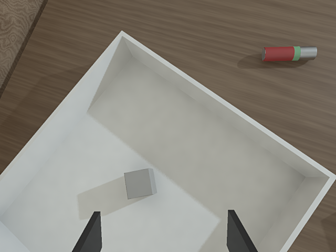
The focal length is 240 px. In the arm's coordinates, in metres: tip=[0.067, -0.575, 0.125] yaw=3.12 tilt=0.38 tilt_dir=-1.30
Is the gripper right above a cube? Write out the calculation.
Cube: at (140, 183)
Where the gripper would land: (180, 198)
Gap right in the picture ≈ -0.045 m
Gap up in the picture ≈ 0.019 m
Picture right, in the arm's axes = (cos(yaw), sin(yaw)) = (cos(3.12), sin(3.12)) = (-1.000, 0.022)
Picture up, in the arm's axes = (-sin(yaw), cos(yaw)) = (-0.022, -1.000)
Move = gap right · picture right + gap up · picture up = -0.045 · (-1.000, 0.022) + 0.019 · (-0.022, -1.000) = (0.045, -0.020) m
Goal = tip + move = (0.067, -0.575) + (0.045, -0.020) = (0.112, -0.595) m
Length of the move = √(0.045² + (-0.020)²) = 0.049 m
Lined up (within 0.02 m)? 0.049 ≥ 0.02, so no
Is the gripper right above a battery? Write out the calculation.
Battery: at (289, 53)
Where the gripper would land: (180, 198)
Gap right in the picture ≈ 0.147 m
Gap up in the picture ≈ 0.182 m
Picture right, in the arm's axes = (cos(yaw), sin(yaw)) = (cos(3.12), sin(3.12)) = (-1.000, 0.022)
Picture up, in the arm's axes = (-sin(yaw), cos(yaw)) = (-0.022, -1.000)
Move = gap right · picture right + gap up · picture up = 0.147 · (-1.000, 0.022) + 0.182 · (-0.022, -1.000) = (-0.151, -0.179) m
Goal = tip + move = (0.067, -0.575) + (-0.151, -0.179) = (-0.084, -0.754) m
Length of the move = √((-0.151)² + (-0.179)²) = 0.234 m
Lined up (within 0.02 m)? 0.234 ≥ 0.02, so no
